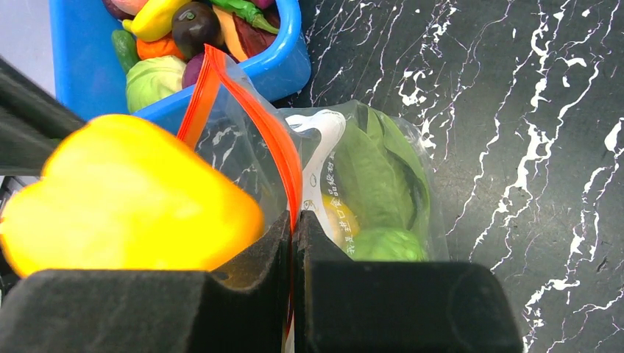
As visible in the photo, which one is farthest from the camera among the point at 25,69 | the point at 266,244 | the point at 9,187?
the point at 9,187

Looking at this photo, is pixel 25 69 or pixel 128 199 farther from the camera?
pixel 25 69

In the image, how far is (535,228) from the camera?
29.4 cm

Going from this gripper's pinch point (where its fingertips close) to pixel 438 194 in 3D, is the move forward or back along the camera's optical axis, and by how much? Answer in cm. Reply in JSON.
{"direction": "forward", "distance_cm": 17.8}

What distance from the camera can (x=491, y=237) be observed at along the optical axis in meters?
0.307

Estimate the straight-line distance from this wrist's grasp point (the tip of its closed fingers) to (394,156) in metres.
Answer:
0.142

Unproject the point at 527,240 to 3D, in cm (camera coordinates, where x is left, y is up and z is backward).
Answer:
(-20.1, -5.7, -29.6)

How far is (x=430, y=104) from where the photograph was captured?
0.340 meters

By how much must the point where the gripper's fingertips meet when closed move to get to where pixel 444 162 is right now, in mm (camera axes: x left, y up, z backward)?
(-145, 35, -180)

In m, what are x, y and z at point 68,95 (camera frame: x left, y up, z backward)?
(0.282, 0.098, -0.364)

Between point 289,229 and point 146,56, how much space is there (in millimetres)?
408

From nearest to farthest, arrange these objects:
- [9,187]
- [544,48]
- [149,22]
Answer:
[544,48] → [149,22] → [9,187]

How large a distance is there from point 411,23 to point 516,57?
0.114 metres

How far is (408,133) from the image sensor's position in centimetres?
34.4

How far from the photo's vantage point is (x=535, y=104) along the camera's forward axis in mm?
305

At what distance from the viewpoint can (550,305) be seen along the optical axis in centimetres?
28.4

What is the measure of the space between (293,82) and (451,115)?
0.174 metres

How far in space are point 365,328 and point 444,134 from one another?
13.20 inches

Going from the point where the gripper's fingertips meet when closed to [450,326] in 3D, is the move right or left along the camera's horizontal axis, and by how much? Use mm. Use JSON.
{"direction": "right", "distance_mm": 21}

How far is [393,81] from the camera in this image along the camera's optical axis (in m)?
0.357

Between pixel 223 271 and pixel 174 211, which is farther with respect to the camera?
pixel 174 211

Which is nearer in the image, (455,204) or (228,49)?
(455,204)

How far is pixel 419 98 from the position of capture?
0.345 meters

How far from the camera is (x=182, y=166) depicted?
119 millimetres

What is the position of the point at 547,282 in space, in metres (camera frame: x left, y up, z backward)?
(-0.213, -0.094, -0.287)

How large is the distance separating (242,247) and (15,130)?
9.0cm

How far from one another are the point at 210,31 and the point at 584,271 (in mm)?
451
